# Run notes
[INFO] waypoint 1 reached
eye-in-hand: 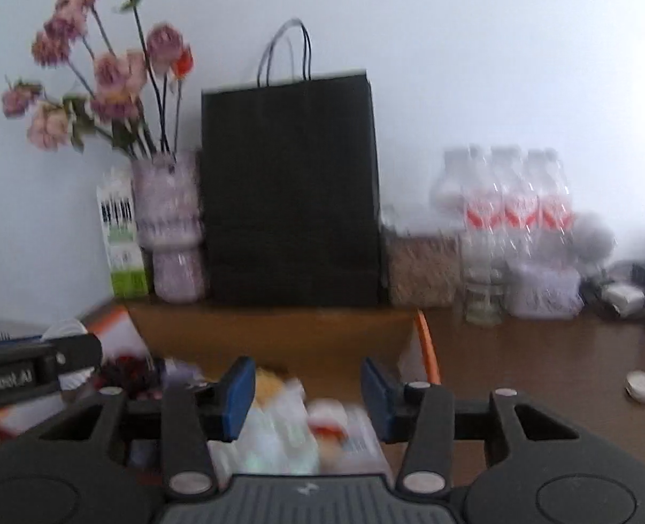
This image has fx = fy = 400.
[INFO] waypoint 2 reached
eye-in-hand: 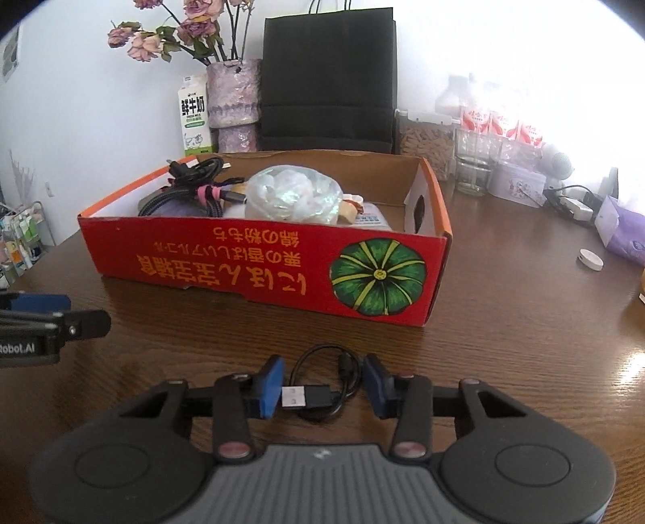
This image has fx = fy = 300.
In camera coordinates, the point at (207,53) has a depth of 0.444 m.
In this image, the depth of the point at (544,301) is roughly 0.222 m.
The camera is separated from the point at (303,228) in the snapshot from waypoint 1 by 0.559 m.
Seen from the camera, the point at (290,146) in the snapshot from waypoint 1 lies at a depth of 0.536 m.
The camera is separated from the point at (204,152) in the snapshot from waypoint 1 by 0.560 m.
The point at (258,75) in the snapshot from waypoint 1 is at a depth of 0.607 m.
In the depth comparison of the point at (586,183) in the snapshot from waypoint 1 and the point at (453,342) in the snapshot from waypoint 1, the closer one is the point at (453,342) in the snapshot from waypoint 1.
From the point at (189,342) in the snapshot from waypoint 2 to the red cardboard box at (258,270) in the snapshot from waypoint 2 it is 0.071 m.
